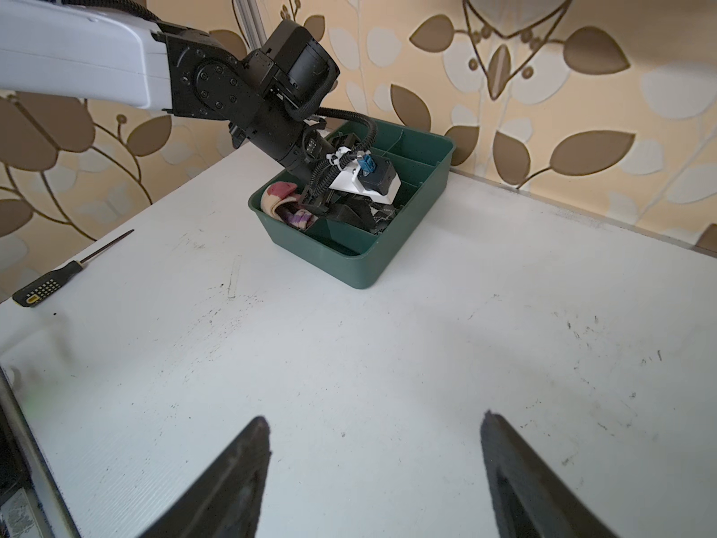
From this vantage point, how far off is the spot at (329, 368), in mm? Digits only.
395

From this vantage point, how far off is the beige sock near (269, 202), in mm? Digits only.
469

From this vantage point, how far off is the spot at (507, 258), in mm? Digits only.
457

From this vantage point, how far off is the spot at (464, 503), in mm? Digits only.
294

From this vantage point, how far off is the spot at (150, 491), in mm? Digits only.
346

